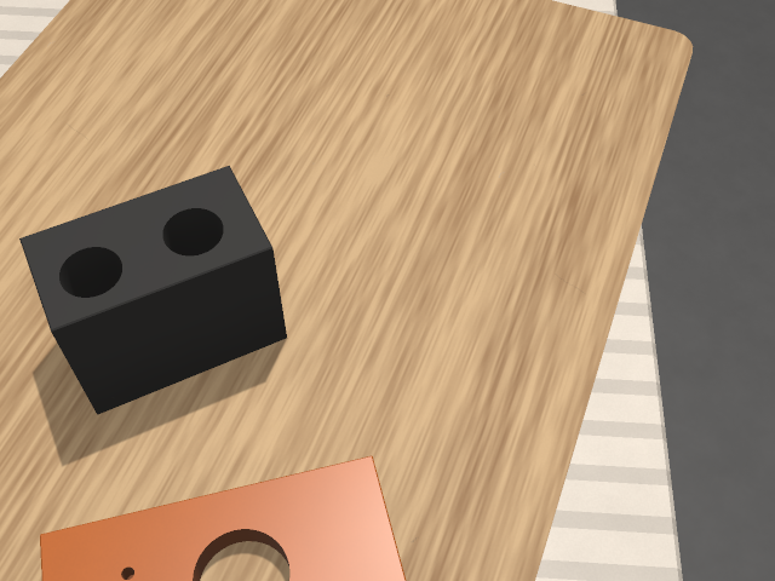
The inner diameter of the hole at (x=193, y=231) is 2.1 cm.
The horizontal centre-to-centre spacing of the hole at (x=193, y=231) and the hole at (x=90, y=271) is 3.7 cm.
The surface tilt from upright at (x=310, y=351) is 90°.
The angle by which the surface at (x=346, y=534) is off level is 0°.
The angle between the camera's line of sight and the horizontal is 56°.
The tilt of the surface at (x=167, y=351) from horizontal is 90°.
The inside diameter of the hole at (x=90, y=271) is 2.1 cm.
